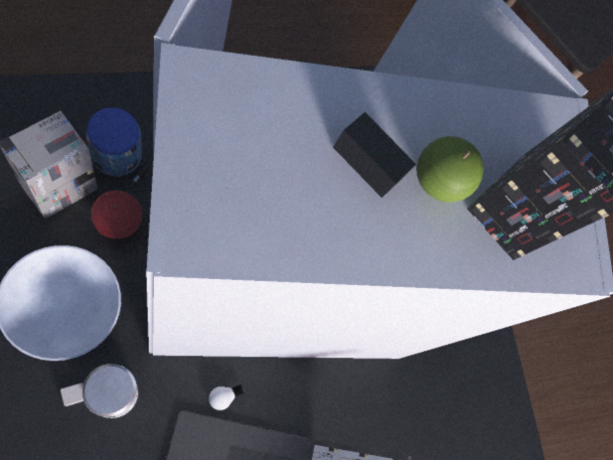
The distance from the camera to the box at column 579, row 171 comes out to 46.2 cm.
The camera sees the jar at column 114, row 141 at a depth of 102.8 cm.
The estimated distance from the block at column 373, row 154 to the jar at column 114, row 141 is 60.6 cm.
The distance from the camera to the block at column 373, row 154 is 54.9 cm.
